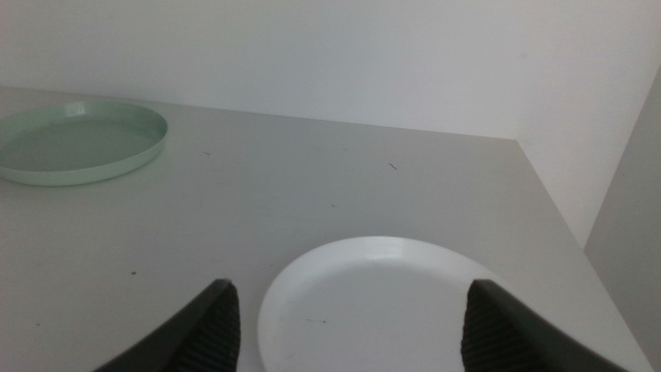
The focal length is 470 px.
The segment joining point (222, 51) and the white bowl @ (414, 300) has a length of 433 millimetres.
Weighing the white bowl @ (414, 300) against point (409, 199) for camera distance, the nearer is the white bowl @ (414, 300).
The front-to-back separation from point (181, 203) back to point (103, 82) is 215 millimetres.
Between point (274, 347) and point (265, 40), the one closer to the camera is point (274, 347).
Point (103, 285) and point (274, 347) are 142 millimetres apart.
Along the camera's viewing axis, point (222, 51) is 627 millimetres out.
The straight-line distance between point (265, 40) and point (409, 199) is 291 millimetres.
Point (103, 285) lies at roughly 348 millimetres from the camera.
